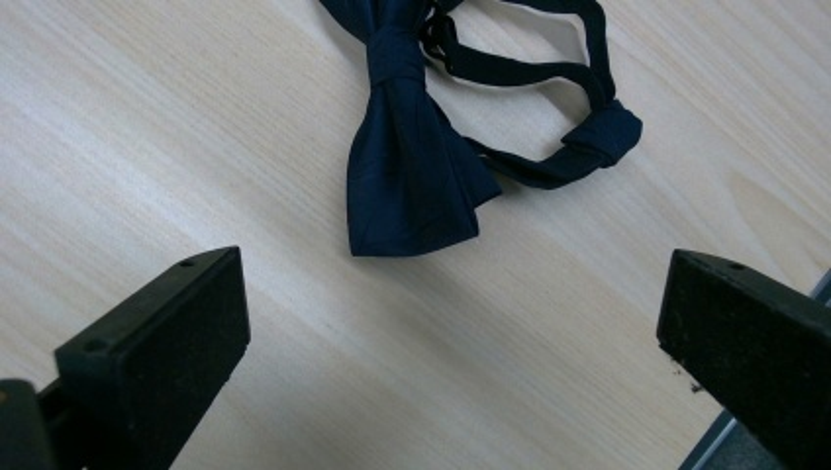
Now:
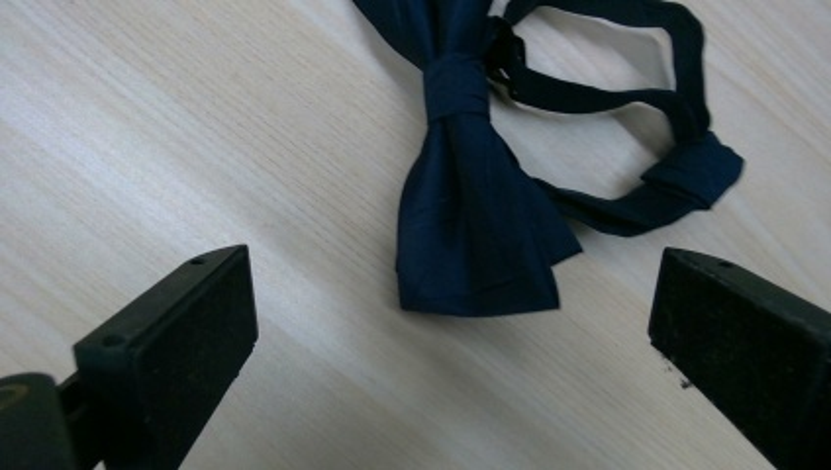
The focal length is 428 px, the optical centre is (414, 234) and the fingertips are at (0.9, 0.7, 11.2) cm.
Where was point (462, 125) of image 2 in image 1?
[398, 88]
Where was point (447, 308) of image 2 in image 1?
[390, 251]
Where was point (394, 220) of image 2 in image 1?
[344, 177]
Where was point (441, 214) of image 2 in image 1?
[384, 167]
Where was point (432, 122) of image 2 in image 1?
[373, 87]
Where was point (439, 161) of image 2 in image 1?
[381, 121]
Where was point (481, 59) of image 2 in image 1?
[416, 34]
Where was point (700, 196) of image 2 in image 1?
[607, 153]
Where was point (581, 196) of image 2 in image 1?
[509, 156]
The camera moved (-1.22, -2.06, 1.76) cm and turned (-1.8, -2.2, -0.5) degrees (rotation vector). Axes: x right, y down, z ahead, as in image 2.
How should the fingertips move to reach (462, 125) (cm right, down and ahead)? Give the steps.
Match in image 1: (398, 88)
Lens distortion: small
Corrected for the turn = (398, 88) rotated by (1.8, 2.2, 0.5) degrees = (416, 73)
Disparity in y = 73 - 125 = -52 px
Pixels from centre = 73 - 234 = -161 px
Depth = (focal length · move down - pixels from centre · move ahead) / disparity = (428 · (-2.06) - (-161) · 1.76) / (-52) = (-881.68 - (-283.36)) / (-52) = -598.32 / (-52) = 11.5 cm
Right of the camera = (x - centre x) · depth / focal length = (462 - 414) · 11.5 / 428 = 1.3 cm
Down from the camera = (y - centre y) · depth / focal length = (125 - 234) · 11.5 / 428 = -2.9 cm
From the fingertips = (right, down, depth) - fingertips = (1.3, -2.9, 11.5) - (0.9, 0.7, 11.2) = (0.4, -3.6, 0.3) cm
Between the fingers? no
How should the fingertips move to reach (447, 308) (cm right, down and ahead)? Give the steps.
Match in image 1: (390, 251)
Lens distortion: small
Corrected for the turn = (390, 251) rotated by (1.8, 2.2, 0.5) degrees = (406, 237)
Disparity in y = 237 - 308 = -71 px
Pixels from centre = 237 - 234 = 3 px
Depth = (focal length · move down - pixels from centre · move ahead) / disparity = (428 · (-2.06) - 3 · 1.76) / (-71) = (-881.68 - 5.28) / (-71) = -886.96 / (-71) = 12.5 cm
Right of the camera = (x - centre x) · depth / focal length = (447 - 414) · 12.5 / 428 = 1.0 cm
Down from the camera = (y - centre y) · depth / focal length = (308 - 234) · 12.5 / 428 = 2.2 cm
From the fingertips = (right, down, depth) - fingertips = (1.0, 2.2, 12.5) - (0.9, 0.7, 11.2) = (0.1, 1.5, 1.3) cm
Between the fingers? no
